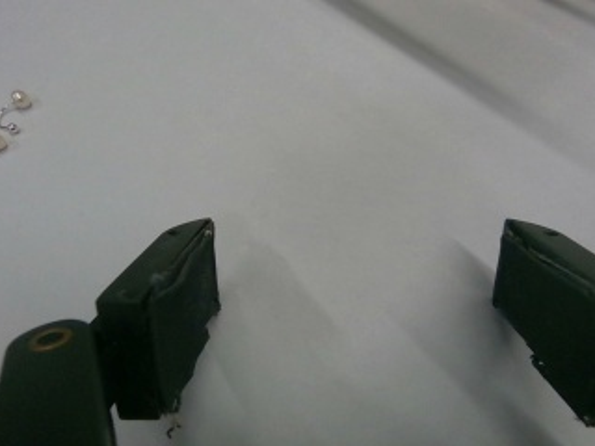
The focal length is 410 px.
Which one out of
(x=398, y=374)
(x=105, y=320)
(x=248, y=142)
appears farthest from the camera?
(x=248, y=142)

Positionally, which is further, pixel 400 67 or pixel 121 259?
pixel 400 67

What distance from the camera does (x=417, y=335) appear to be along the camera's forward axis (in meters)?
0.104

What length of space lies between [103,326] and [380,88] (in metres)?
0.121

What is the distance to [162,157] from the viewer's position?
13.4cm

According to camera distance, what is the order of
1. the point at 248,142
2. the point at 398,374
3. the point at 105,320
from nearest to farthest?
the point at 105,320, the point at 398,374, the point at 248,142

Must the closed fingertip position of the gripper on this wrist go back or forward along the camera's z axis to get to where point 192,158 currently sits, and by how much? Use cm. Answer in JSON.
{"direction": "forward", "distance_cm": 2.2}

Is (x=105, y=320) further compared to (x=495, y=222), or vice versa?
(x=495, y=222)

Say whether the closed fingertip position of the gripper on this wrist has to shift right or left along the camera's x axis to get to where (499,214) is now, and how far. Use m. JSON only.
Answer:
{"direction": "right", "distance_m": 0.046}

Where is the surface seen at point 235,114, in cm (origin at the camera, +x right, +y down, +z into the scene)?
(-2.1, -3.8, 14.2)

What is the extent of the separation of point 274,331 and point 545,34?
0.159 meters

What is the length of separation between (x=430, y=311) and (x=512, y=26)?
0.422 feet

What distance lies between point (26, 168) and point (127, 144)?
0.103 ft

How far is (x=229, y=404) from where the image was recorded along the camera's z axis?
0.098m

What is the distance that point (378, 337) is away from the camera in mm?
104

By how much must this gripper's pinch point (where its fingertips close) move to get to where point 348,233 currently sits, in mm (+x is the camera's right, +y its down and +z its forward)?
(-1, -3, 7)

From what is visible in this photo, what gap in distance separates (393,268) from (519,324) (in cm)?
3.8

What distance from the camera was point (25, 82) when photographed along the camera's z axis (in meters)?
0.152

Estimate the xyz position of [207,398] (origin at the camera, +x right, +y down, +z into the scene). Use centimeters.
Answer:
(-2.2, 4.2, 9.9)

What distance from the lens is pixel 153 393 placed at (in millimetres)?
67

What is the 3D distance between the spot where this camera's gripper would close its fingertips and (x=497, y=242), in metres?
0.043

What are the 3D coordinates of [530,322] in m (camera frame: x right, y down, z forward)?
(0.047, 0.020, 0.078)

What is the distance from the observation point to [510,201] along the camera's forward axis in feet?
0.399

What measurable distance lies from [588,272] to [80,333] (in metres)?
0.083

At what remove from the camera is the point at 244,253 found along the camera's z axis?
11.7cm

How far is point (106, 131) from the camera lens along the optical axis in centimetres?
14.0
